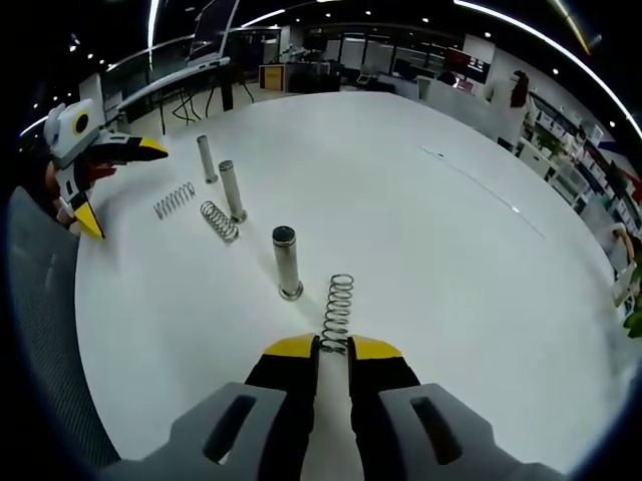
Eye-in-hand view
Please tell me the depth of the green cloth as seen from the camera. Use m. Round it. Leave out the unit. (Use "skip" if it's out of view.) skip
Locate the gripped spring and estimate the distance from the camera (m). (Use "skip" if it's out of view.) [339, 306], 0.14 m
